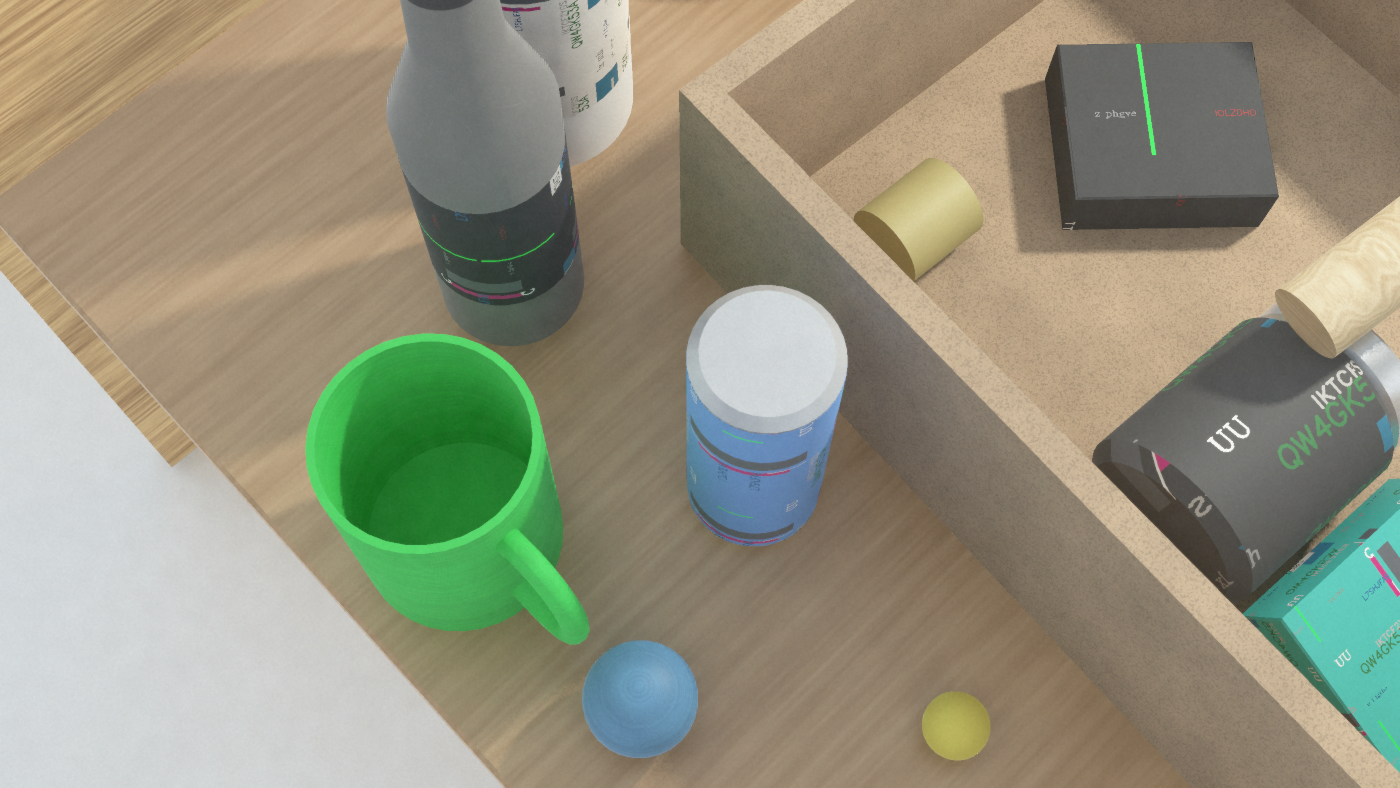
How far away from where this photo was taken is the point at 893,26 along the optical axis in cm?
64.9

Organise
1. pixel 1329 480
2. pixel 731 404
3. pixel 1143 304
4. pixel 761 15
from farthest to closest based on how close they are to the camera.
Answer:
pixel 761 15
pixel 1143 304
pixel 1329 480
pixel 731 404

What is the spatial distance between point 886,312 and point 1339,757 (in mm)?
201

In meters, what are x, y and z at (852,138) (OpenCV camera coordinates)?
(0.066, -0.110, 0.711)

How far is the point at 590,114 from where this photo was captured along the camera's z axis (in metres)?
0.686

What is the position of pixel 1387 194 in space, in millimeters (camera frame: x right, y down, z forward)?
(296, -86, 709)

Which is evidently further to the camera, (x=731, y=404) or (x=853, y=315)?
(x=853, y=315)

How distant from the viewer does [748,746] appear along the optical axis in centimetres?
62.2

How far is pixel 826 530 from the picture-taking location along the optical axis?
2.147 ft

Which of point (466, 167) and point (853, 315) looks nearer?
point (466, 167)

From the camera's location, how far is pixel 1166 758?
0.620 m

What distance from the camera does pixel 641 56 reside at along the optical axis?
73.7 centimetres

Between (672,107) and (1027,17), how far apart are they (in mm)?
166

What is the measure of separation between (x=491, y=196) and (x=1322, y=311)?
0.954ft

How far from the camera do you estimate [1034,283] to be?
0.693m

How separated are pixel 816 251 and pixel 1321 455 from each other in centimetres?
19.5

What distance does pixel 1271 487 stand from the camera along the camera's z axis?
1.908ft
